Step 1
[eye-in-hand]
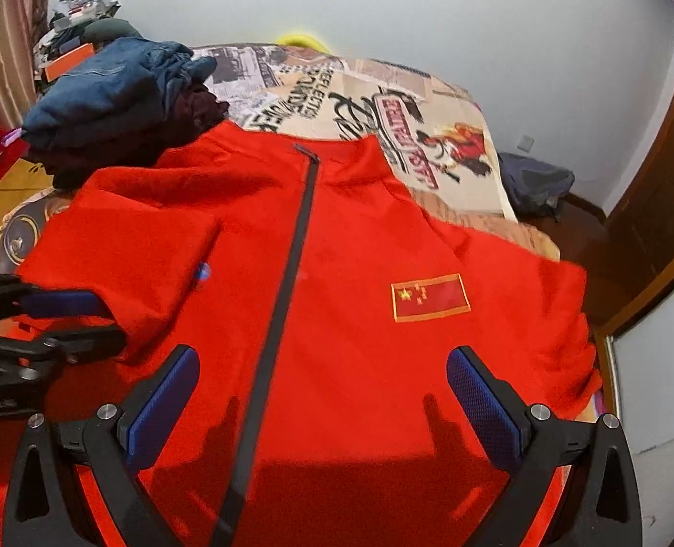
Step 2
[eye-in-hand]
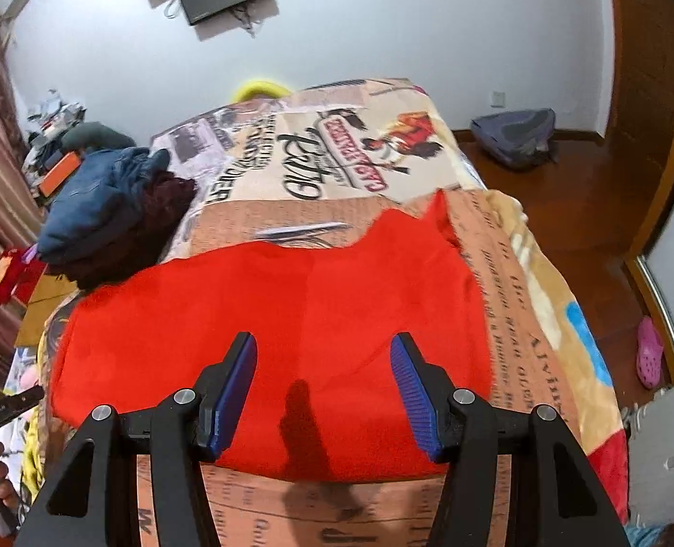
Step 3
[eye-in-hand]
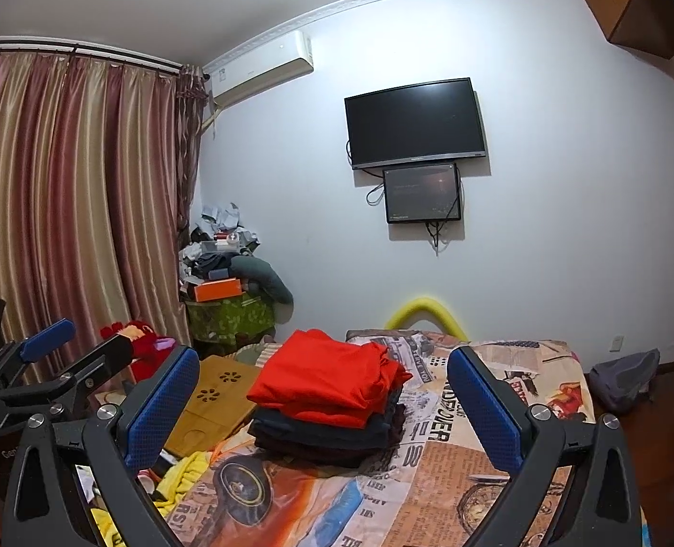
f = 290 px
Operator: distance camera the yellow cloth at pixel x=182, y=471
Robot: 43.9 cm
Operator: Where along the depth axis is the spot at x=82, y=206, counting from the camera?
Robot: 120.4 cm
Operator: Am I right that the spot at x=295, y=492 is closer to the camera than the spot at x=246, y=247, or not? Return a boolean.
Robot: True
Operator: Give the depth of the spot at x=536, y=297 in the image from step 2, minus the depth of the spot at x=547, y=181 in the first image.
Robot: -86.4 cm
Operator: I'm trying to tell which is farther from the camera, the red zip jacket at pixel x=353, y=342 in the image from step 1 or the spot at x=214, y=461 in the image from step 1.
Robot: The red zip jacket at pixel x=353, y=342 in the image from step 1
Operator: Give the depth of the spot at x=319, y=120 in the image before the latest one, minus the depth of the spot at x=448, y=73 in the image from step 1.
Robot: -49.4 cm
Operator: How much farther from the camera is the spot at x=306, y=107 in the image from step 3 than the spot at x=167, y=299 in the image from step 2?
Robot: 137.0 cm
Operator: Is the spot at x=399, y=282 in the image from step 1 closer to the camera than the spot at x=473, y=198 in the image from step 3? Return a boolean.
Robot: True
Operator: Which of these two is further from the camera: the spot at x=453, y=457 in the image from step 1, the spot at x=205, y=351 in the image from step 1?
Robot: The spot at x=205, y=351 in the image from step 1
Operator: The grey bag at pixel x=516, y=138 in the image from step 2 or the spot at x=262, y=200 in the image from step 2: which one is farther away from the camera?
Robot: The grey bag at pixel x=516, y=138 in the image from step 2
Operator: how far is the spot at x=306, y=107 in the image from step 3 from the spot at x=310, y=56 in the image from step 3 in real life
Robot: 37.4 cm
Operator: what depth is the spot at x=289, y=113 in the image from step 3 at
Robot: 172.1 cm
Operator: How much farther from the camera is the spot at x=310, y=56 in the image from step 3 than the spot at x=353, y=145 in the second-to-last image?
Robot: 98.2 cm
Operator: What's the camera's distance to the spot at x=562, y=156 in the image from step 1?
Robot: 125.4 cm
